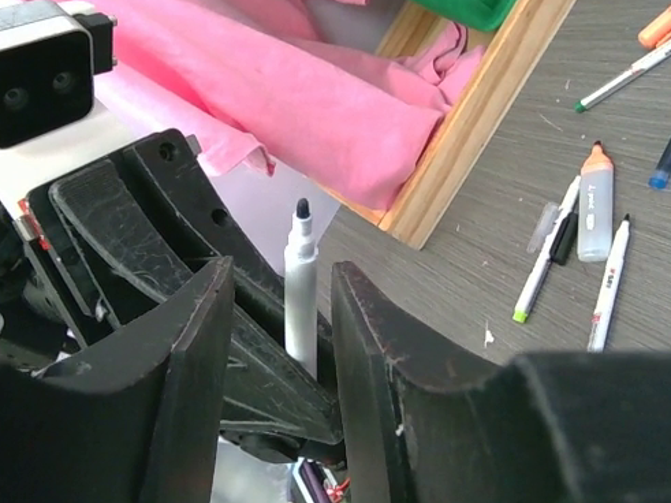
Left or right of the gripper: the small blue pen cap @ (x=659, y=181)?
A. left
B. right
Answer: B
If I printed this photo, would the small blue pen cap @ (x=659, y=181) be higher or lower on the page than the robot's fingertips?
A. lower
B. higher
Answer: B
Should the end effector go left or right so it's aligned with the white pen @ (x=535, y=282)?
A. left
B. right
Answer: B
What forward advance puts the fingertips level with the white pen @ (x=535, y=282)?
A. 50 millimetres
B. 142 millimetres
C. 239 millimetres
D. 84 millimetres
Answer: B
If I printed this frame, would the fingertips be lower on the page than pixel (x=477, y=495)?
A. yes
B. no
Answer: B
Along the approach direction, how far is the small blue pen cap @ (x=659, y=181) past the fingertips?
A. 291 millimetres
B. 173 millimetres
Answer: B
